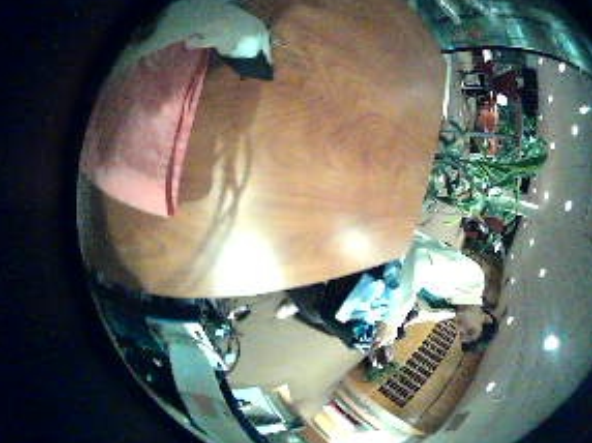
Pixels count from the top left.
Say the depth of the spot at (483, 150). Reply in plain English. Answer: About 21.2 centimetres from the camera.
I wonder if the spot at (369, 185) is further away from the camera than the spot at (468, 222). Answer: no
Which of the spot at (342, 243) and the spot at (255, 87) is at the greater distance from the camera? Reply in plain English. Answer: The spot at (342, 243), it's more distant.
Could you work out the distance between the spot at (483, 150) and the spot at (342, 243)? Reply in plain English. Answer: Around 56.7 centimetres.
